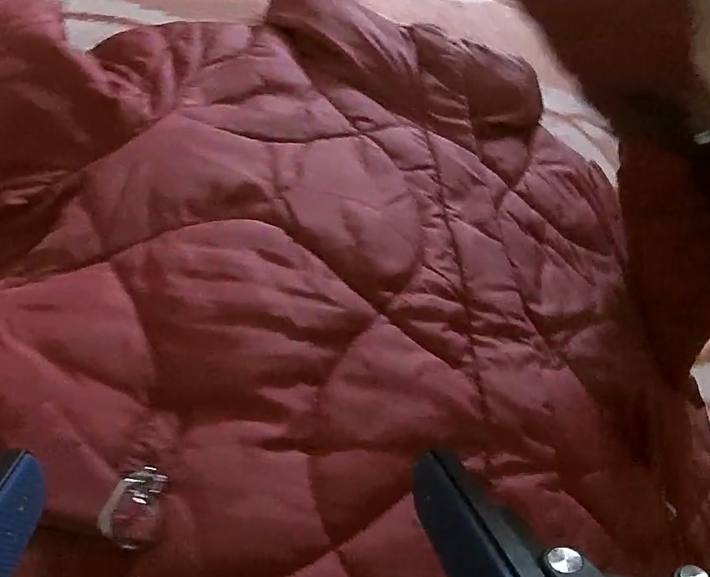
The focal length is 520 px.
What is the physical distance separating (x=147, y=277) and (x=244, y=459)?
84 millimetres

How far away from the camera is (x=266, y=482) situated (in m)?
0.172

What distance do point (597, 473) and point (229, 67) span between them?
0.321 metres

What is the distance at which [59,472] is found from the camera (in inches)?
5.44

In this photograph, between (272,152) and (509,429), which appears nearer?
(509,429)

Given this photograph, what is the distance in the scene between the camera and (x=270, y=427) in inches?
7.24

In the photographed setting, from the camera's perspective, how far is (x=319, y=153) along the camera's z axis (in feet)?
0.928

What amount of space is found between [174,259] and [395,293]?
4.09 inches

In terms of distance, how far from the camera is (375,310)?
23.5 centimetres

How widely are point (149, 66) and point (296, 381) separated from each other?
0.691ft

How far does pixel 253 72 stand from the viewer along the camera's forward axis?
12.11 inches

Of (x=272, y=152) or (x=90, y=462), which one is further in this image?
(x=272, y=152)

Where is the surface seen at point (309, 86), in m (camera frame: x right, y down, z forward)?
(-0.025, -0.134, 0.325)

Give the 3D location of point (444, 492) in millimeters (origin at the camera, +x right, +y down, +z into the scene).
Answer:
(20, 41, 100)

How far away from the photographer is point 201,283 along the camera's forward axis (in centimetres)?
20.3

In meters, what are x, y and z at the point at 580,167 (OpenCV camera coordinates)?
(0.208, -0.107, 0.428)

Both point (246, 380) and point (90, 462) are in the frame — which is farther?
point (246, 380)

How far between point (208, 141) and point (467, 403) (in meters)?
0.180

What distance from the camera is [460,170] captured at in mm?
342

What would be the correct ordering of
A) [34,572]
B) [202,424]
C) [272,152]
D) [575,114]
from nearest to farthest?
[34,572], [202,424], [272,152], [575,114]

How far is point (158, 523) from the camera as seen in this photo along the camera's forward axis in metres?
0.149

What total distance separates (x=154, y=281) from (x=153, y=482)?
8.2 cm

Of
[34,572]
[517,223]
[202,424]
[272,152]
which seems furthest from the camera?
[517,223]
